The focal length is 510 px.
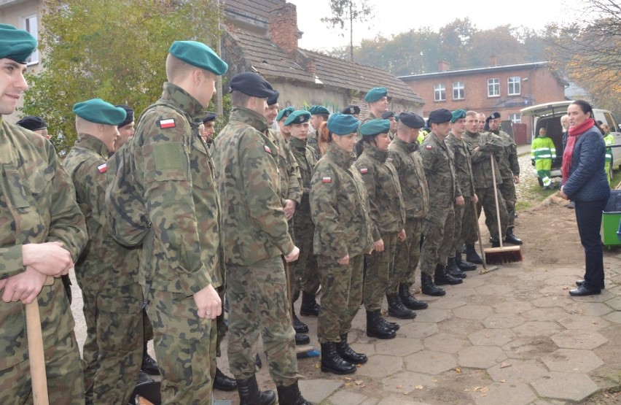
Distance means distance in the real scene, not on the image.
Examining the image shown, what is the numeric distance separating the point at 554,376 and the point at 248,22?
17981mm

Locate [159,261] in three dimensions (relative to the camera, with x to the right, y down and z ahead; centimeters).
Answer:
(-72, 28, 244)

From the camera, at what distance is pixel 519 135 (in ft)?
115

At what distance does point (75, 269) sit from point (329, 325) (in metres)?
2.00

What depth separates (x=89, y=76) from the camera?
10266 millimetres

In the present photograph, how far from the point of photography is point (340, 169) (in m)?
4.47

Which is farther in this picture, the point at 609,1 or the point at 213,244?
the point at 609,1

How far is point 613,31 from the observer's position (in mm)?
16047

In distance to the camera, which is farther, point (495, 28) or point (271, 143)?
point (495, 28)

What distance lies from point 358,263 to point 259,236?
1398 mm

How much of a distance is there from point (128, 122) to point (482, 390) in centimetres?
356

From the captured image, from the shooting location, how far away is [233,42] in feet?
46.5

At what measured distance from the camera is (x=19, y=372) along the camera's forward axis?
199 cm

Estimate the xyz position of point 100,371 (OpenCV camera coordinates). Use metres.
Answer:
(-1.31, 1.05, 3.17)

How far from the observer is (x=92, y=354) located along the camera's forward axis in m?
3.48

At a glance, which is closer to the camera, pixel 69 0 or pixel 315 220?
pixel 315 220

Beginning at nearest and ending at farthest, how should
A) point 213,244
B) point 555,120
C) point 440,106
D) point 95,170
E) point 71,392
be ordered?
point 71,392
point 213,244
point 95,170
point 555,120
point 440,106

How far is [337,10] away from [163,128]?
38.5 m

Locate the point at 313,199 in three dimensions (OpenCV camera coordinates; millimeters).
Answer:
(28, -25, 4383)

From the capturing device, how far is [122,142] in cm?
439

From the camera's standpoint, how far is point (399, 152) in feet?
19.1

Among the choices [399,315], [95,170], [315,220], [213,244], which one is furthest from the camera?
[399,315]

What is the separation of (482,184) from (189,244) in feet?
22.0
